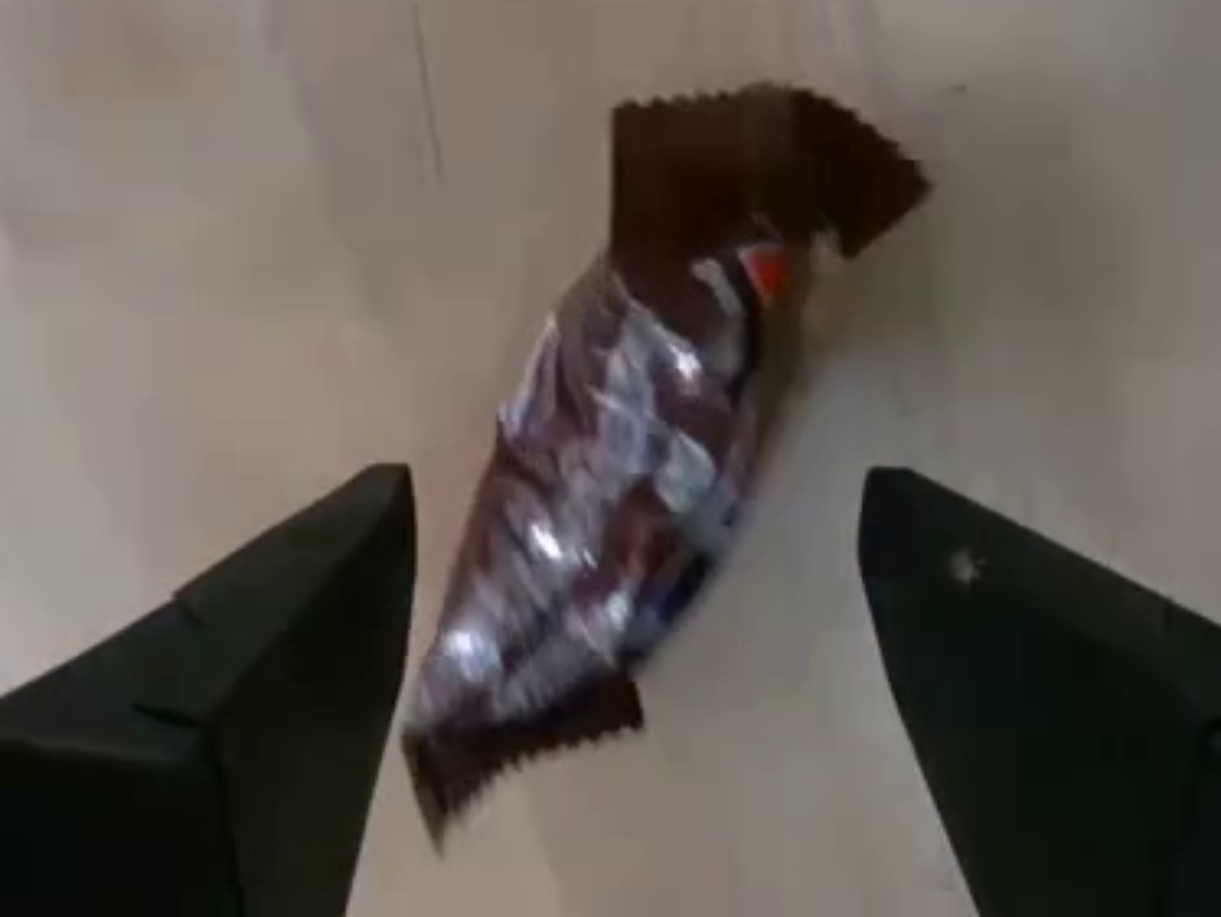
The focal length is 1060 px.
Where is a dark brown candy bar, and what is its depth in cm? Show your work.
Position in the image: (631, 478)
Endpoints: (507, 402), (737, 526)
Apparent size = sqrt((737 - 507)^2 + (526 - 402)^2) = 261 px
Actual size: about 3.0 cm
Depth = focal length * actual size / apparent size = 1060 * 3.0 / 261 = 12.2 cm
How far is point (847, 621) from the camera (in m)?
0.146
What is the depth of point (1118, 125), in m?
0.119
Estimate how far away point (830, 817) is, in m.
0.158
